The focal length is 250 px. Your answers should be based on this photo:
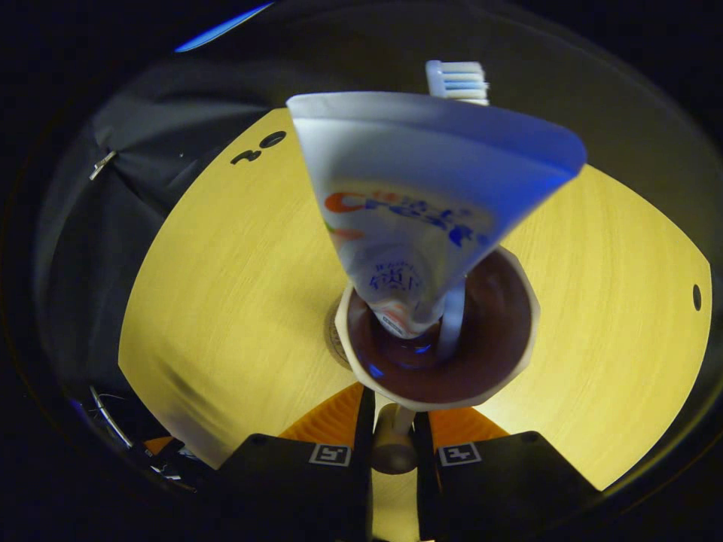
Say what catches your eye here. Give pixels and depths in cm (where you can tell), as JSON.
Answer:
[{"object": "coaster", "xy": [331, 339], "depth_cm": 22.0}, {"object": "white toothpaste tube", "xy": [427, 203], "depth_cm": 4.6}, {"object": "cream cup", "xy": [434, 391]}]

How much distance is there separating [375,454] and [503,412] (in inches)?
6.57

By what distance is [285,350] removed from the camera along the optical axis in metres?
0.227

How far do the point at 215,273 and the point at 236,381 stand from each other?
15.6cm

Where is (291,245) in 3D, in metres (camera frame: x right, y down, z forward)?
(-0.079, -0.032, 0.265)

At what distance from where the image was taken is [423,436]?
0.073 m

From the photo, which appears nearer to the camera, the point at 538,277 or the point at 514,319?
the point at 514,319

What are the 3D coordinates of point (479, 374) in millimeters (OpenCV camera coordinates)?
(45, 46, 79)

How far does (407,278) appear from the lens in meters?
0.070

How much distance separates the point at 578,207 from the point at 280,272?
14.56 inches

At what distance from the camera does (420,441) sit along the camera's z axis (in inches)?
2.80

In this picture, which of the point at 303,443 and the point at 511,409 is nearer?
the point at 303,443

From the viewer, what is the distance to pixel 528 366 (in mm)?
168

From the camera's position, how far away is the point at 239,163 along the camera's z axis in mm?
358

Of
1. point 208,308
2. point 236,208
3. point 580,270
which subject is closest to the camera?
point 580,270

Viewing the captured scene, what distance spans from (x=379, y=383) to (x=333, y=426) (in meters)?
0.034

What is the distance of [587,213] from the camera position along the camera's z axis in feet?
0.637

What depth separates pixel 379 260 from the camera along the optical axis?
6.5cm
